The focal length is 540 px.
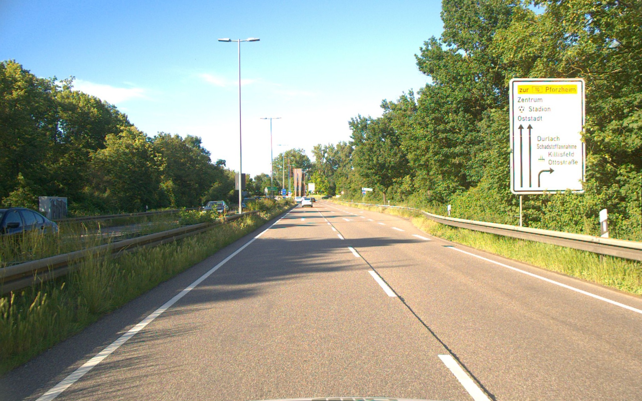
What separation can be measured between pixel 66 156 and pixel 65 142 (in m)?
3.47

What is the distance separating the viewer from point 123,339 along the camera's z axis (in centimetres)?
585

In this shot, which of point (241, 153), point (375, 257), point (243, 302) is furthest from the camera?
point (241, 153)

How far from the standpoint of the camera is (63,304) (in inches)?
262

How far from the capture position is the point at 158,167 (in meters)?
59.6

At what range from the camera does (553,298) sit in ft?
27.2

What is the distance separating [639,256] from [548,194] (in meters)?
7.14

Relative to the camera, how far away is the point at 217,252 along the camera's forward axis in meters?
15.4

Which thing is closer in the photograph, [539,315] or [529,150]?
[539,315]

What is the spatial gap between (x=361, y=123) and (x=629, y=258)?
60084mm

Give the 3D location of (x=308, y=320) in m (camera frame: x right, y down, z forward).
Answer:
(-0.23, 1.48, 6.76)

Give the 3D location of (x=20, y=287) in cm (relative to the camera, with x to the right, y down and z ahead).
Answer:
(-364, 102, 644)

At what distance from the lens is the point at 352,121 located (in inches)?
2698

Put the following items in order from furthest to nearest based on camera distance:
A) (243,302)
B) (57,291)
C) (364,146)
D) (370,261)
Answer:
(364,146)
(370,261)
(243,302)
(57,291)

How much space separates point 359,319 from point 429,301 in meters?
1.65

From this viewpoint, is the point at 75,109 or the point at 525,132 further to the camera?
the point at 75,109

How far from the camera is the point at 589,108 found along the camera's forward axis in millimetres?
16750

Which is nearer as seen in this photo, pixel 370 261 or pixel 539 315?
pixel 539 315

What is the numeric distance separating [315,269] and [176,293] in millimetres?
3673

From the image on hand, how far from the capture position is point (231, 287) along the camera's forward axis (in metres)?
9.34

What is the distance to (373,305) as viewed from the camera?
304 inches

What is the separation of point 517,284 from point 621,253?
1.95 metres

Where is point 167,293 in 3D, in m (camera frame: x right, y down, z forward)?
(-2.54, 1.47, 8.64)
